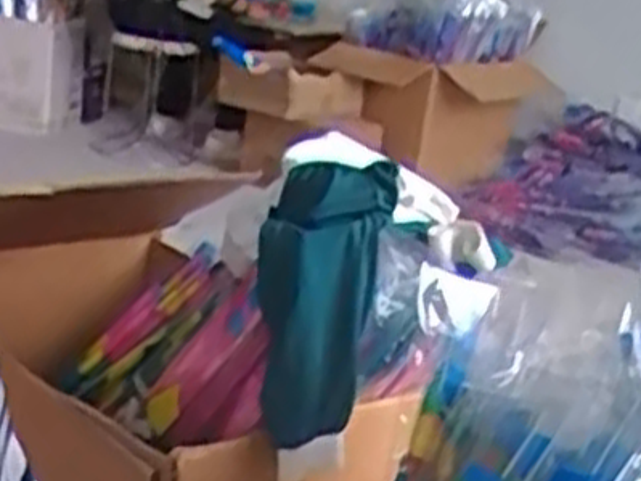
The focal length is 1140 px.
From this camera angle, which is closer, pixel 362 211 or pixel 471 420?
pixel 471 420

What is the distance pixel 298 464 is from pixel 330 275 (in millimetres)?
187

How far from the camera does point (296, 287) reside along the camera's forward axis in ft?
3.610

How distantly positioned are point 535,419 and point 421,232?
297mm

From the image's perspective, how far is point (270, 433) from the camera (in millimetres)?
1106

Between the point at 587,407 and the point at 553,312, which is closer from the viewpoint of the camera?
the point at 587,407

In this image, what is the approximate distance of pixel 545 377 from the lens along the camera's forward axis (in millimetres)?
937

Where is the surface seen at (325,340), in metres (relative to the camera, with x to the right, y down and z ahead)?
(0.005, 0.097, 1.107)

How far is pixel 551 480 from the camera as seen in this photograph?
89.1cm

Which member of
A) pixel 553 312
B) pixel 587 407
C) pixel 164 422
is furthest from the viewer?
pixel 164 422

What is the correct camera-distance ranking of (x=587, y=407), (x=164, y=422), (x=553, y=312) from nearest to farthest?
(x=587, y=407)
(x=553, y=312)
(x=164, y=422)

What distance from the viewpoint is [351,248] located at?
1.118 meters

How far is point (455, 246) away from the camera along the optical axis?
1206mm

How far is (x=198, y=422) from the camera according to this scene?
3.765 ft

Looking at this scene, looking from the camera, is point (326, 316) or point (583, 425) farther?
point (326, 316)

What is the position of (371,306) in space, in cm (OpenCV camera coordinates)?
(5.1, 6.5, 112.4)

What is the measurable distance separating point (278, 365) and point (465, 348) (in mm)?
197

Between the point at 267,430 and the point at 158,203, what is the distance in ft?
2.209

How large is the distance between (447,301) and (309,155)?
220 mm

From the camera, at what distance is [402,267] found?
1.153 meters

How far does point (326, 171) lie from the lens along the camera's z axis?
1127mm

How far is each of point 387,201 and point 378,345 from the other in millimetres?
154

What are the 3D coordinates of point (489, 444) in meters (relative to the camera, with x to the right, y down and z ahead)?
(0.138, 0.167, 0.923)
